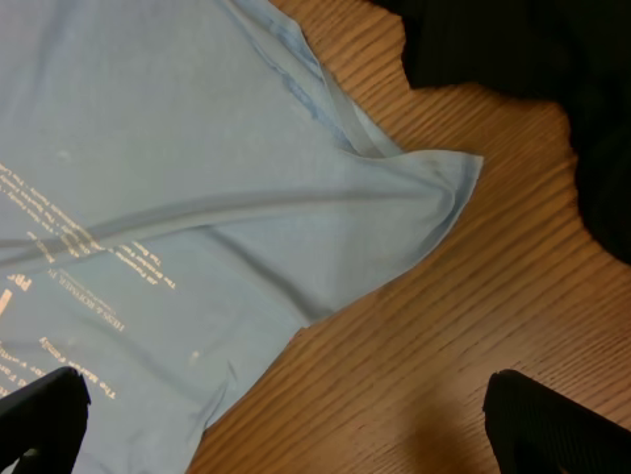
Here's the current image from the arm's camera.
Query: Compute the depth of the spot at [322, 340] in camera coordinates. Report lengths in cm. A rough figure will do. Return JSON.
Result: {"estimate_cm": 34}
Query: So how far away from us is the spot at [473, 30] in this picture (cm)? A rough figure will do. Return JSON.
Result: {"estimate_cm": 28}
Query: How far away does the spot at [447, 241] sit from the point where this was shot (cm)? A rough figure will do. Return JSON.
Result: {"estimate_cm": 32}
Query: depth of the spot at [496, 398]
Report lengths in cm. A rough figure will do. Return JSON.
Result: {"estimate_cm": 10}
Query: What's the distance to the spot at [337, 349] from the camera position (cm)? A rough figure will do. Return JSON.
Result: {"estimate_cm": 34}
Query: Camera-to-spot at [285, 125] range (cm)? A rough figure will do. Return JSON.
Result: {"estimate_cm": 32}
